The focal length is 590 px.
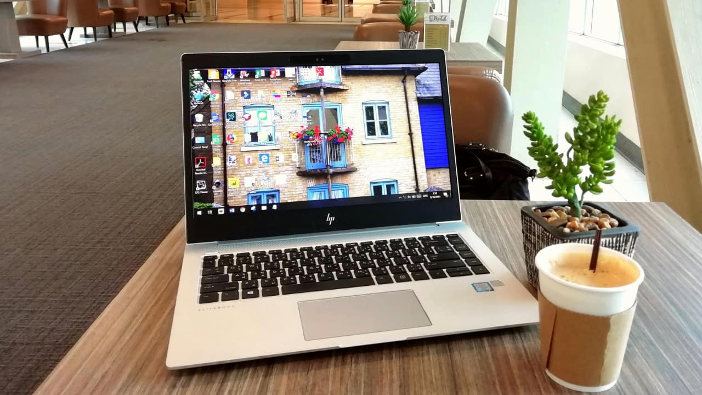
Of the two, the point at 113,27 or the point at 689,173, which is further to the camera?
the point at 113,27

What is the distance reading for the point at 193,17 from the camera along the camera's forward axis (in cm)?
1353

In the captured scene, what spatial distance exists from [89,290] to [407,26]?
2.15 meters

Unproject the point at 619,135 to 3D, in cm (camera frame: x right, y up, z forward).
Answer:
(192, 44, 425)

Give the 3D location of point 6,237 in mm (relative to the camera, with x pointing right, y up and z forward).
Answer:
(-1537, -180, 2652)

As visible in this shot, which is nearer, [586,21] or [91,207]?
[91,207]

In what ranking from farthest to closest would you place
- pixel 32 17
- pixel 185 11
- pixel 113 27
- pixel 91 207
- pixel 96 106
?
pixel 185 11, pixel 113 27, pixel 32 17, pixel 96 106, pixel 91 207

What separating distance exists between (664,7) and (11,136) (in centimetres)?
414

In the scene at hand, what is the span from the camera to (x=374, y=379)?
2.03 feet

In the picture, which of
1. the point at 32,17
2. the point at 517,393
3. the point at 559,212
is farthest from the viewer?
the point at 32,17

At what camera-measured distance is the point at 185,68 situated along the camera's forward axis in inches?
36.5

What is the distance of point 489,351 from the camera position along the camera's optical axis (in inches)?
26.0

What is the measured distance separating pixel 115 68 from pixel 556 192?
7.18 metres

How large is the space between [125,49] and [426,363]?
8960 millimetres

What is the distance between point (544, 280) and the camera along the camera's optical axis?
0.59 metres

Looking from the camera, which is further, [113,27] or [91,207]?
[113,27]

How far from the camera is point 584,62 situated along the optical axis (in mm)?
5234

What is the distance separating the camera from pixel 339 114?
0.95 m

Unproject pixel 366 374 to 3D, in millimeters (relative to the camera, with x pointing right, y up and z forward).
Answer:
(16, -187, 625)

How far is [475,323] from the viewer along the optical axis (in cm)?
69

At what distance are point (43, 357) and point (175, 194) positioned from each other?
4.86 feet

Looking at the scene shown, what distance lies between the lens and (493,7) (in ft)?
18.3

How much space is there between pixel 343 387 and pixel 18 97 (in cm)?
572
